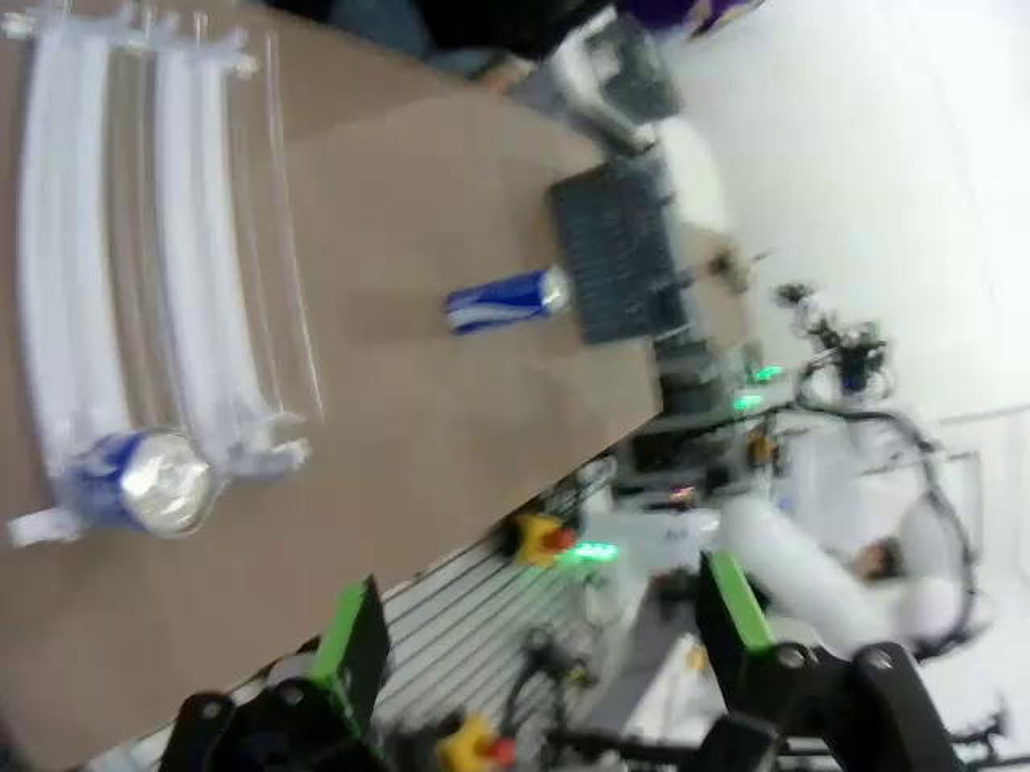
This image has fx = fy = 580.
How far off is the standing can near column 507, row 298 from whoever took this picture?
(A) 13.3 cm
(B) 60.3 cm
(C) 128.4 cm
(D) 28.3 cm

(B)

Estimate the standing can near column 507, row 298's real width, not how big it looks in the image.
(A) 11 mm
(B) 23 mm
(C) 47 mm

(C)

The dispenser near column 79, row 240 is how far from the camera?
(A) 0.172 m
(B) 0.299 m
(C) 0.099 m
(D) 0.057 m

(B)

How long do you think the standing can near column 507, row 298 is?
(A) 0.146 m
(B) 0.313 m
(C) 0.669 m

(A)

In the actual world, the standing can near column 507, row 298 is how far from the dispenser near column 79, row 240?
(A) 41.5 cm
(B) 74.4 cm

(A)

